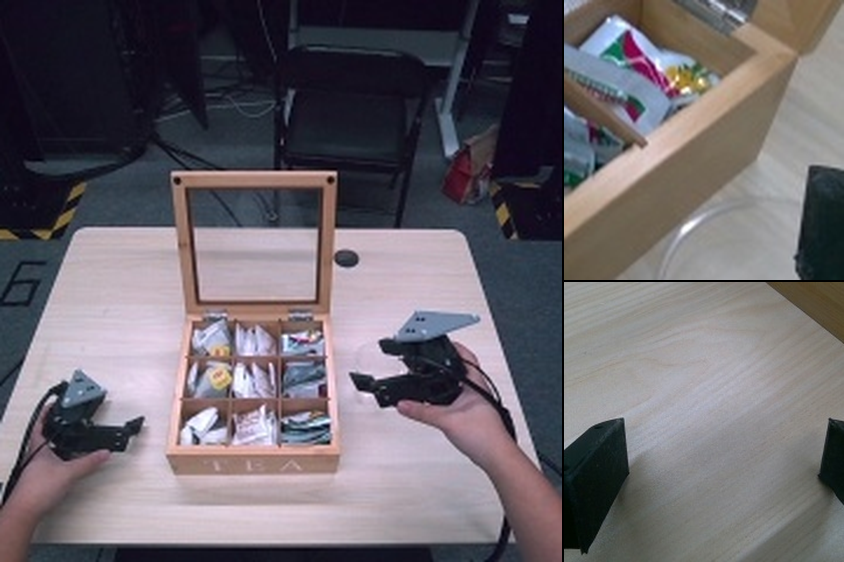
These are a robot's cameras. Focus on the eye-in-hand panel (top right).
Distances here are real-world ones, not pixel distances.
Prompt: Measure the straight-line distance from the point at column 674, row 29 to the point at column 758, row 220. No need to be exact.
Response: The actual distance between the point at column 674, row 29 and the point at column 758, row 220 is close to 4 inches.

Prompt: What's the distance between the point at column 791, row 54 and the point at column 842, row 44? No need to be exact.
Response: The Euclidean distance from the point at column 791, row 54 to the point at column 842, row 44 measures 5 inches.

Prompt: How far is the point at column 616, row 156 from where the picture was taken? No need to be exact.
Response: The range from the camera to the point at column 616, row 156 is 8 inches.

